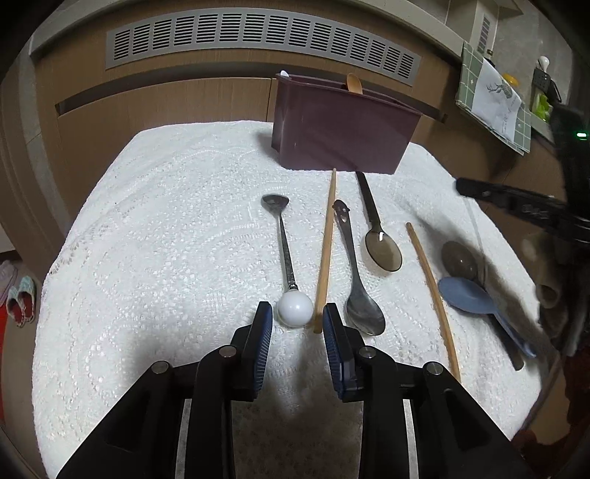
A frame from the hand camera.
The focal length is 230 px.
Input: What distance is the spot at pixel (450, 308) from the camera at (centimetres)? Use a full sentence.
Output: From the viewpoint of this photo, the spot at pixel (450, 308) is 16.1 centimeters away.
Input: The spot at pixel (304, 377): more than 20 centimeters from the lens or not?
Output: No.
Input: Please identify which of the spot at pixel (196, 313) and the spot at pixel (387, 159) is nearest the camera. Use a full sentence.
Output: Of the spot at pixel (196, 313) and the spot at pixel (387, 159), nearest the camera position is the spot at pixel (196, 313).
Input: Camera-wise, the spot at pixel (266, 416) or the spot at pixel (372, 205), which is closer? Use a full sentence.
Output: Checking the spot at pixel (266, 416) against the spot at pixel (372, 205), the one with less depth is the spot at pixel (266, 416).
